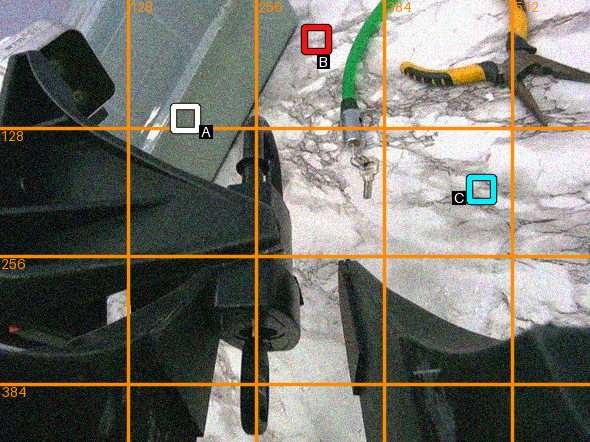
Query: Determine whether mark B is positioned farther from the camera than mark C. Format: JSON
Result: {"estimate": true}
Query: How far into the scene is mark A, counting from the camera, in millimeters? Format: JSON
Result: {"estimate_mm": 429}
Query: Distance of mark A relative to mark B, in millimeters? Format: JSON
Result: {"estimate_mm": 206}
